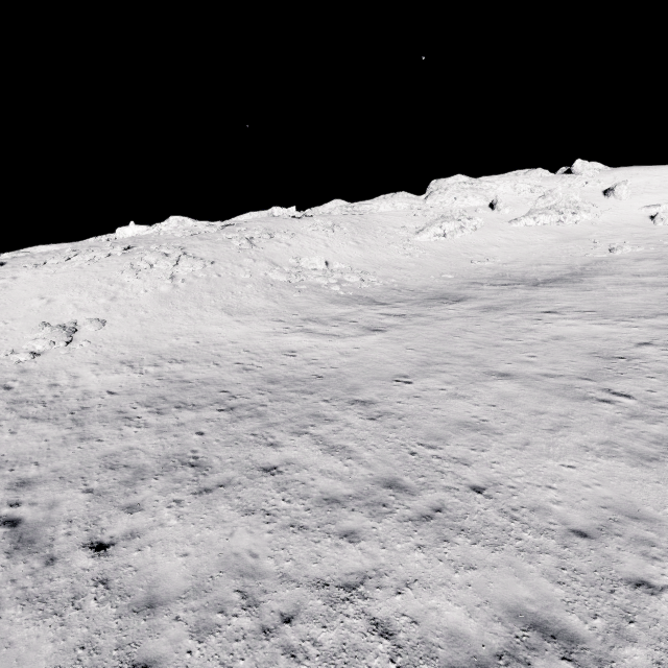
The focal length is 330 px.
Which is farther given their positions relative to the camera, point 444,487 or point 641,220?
point 641,220

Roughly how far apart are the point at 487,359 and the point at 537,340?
3.88 metres

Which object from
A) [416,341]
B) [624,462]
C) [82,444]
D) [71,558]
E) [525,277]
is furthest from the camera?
[525,277]

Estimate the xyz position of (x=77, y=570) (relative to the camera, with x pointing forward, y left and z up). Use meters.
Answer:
(7.26, 5.57, -5.14)

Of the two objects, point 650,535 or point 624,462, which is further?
point 624,462

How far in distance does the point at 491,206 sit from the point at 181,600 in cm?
6357

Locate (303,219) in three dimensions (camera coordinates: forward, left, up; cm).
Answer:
(4803, 443, 1644)

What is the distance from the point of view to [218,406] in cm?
1359

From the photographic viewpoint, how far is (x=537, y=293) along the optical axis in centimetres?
2648

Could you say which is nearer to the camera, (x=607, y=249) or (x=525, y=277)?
(x=525, y=277)

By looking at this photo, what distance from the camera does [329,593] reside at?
6.50 metres

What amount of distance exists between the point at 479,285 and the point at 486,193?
128ft

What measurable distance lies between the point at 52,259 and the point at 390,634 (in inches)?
1666

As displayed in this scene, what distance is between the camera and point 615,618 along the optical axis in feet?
19.9

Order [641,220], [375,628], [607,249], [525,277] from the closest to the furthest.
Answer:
[375,628] → [525,277] → [607,249] → [641,220]

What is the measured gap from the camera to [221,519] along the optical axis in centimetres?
830

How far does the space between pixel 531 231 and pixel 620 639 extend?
5116 centimetres

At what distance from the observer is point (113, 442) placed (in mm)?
11852

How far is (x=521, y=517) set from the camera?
8031mm

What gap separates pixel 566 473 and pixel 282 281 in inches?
992

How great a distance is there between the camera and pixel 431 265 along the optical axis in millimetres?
37812

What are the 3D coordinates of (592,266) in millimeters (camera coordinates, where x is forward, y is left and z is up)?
(34469, -26659, 6948)

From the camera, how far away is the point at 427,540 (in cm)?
751
